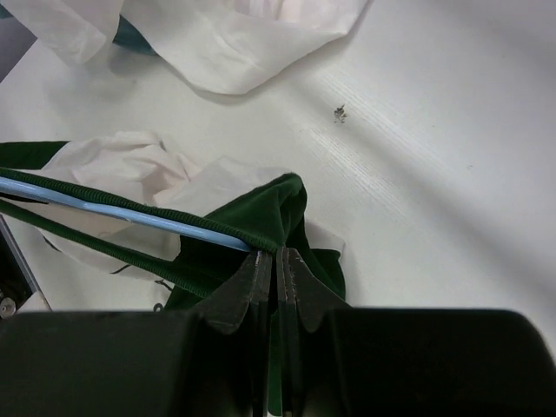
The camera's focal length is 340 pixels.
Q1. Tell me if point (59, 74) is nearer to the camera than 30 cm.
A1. no

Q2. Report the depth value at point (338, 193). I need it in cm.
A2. 36.2 cm

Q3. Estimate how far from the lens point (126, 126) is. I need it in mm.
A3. 469 mm

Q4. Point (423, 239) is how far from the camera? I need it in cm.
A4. 32.8 cm

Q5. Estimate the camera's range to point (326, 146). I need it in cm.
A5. 37.5 cm

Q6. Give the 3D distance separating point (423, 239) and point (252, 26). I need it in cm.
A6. 28.3 cm

